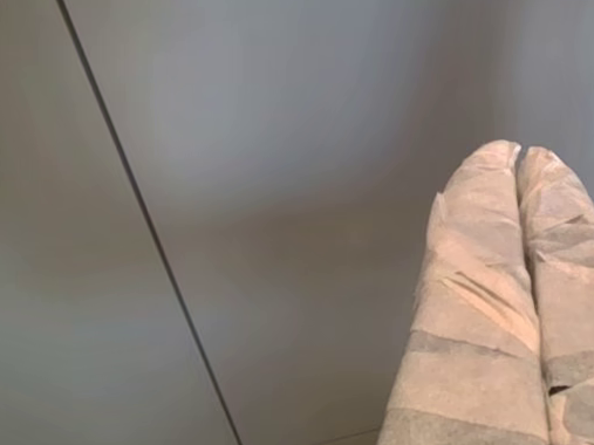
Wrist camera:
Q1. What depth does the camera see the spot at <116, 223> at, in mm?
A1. 699

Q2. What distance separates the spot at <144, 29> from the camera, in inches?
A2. 22.7

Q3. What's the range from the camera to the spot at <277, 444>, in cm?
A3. 100.3

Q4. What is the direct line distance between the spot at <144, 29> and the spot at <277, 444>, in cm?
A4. 60.1

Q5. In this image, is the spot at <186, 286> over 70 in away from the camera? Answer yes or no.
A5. No

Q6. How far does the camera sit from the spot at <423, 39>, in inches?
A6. 24.2

